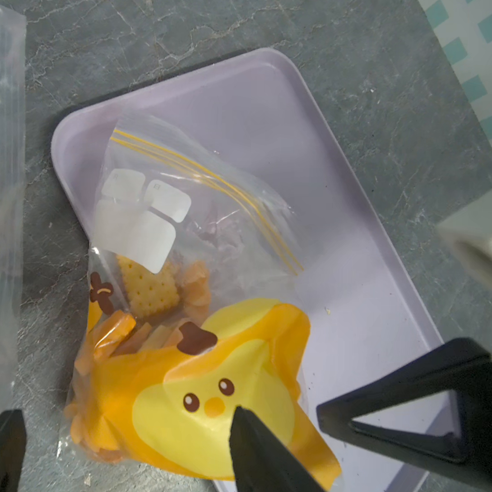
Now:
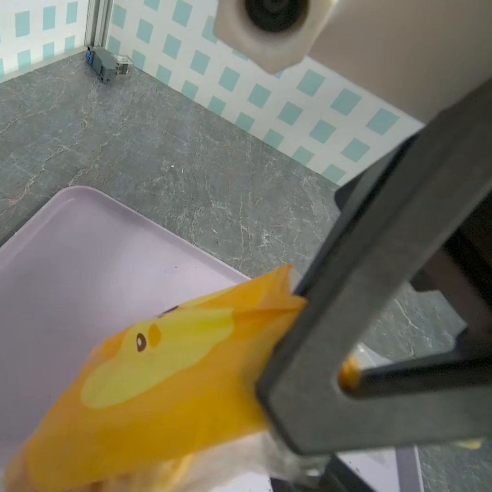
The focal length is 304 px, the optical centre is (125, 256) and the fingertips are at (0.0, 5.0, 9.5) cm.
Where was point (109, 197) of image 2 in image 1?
[303, 84]
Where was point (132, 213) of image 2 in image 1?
[316, 112]
